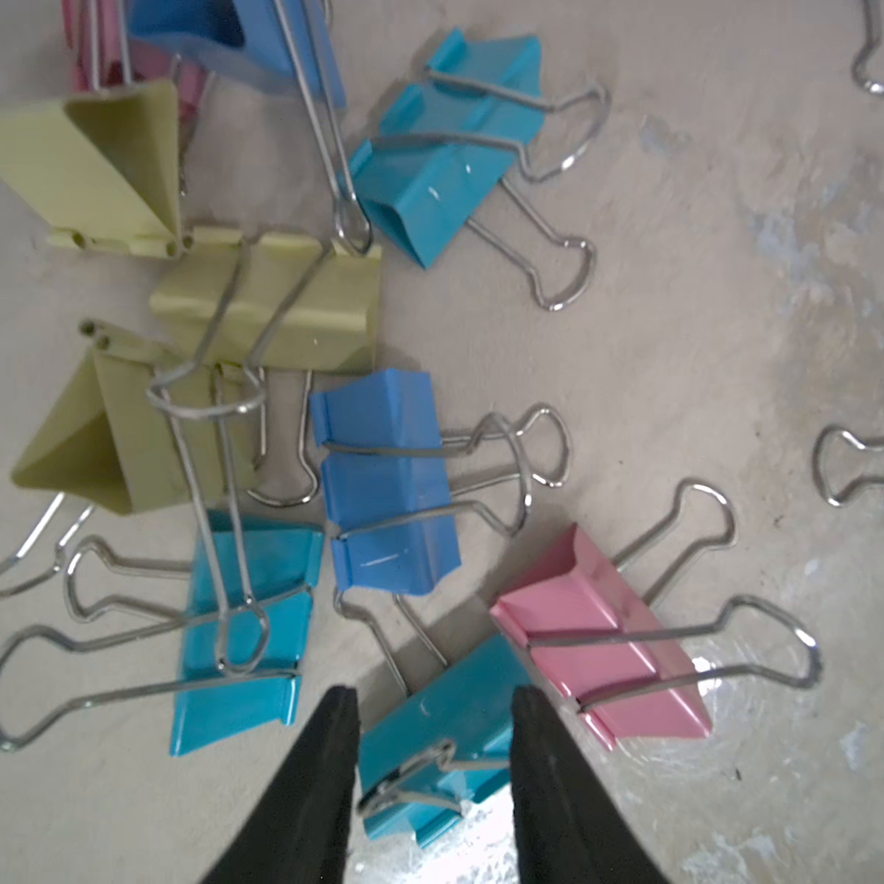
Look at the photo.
If the image gets a direction arrow showing which way the gripper must move to reach the blue clip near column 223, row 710, does it point left or right?
left

Is more or less of the blue clip found on the photo's right half than on its left half?
less

